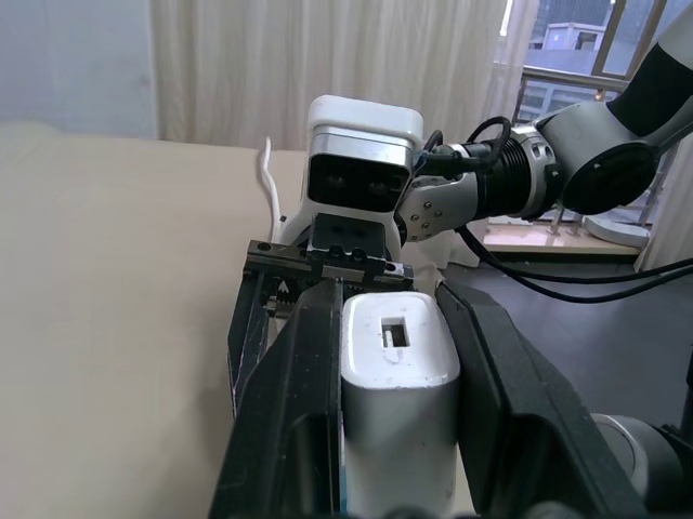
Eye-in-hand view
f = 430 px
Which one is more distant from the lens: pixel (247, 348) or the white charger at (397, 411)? Pixel (247, 348).
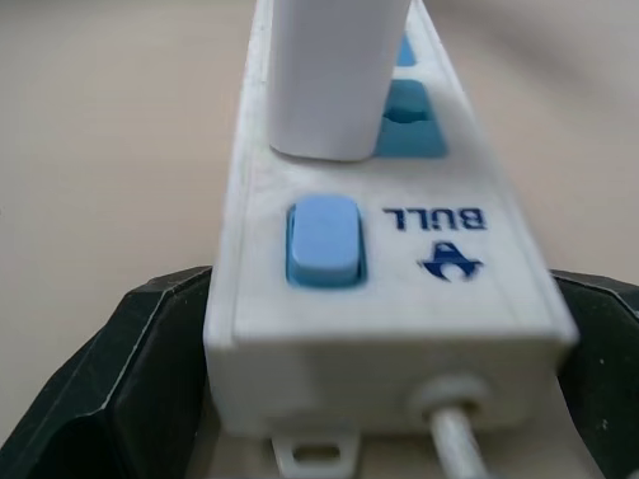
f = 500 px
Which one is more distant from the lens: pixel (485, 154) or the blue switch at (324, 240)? Pixel (485, 154).
